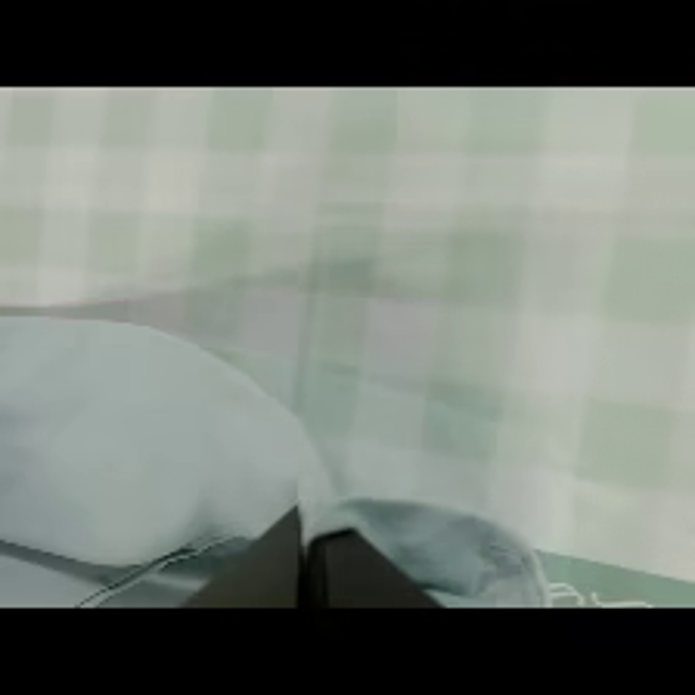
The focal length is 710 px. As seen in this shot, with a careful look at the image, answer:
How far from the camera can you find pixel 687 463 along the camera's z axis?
338mm

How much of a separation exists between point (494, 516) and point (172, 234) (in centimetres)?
25.3

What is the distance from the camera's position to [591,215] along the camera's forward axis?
0.35 meters

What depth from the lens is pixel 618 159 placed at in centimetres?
34.9

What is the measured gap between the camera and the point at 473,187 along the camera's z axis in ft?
1.23

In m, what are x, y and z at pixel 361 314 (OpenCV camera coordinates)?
(0.033, -0.040, 0.396)

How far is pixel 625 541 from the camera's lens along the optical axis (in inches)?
13.72

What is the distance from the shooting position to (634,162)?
0.35m

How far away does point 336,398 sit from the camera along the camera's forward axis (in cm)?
40.2

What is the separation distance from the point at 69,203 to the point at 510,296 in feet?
0.95

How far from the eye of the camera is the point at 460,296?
14.80 inches

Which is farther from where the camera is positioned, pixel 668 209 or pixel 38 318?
pixel 38 318

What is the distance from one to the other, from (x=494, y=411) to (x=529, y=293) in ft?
0.21

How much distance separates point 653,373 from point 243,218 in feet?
0.78

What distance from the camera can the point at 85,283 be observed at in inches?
18.29

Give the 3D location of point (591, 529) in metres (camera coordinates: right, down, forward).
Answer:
(0.144, 0.071, 0.354)

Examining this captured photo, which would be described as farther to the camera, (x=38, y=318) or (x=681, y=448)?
(x=38, y=318)

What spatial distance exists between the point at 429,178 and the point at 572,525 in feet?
0.64

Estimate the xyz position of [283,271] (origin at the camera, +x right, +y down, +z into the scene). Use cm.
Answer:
(-1.0, -6.7, 41.3)

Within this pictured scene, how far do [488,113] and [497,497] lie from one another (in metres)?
0.20
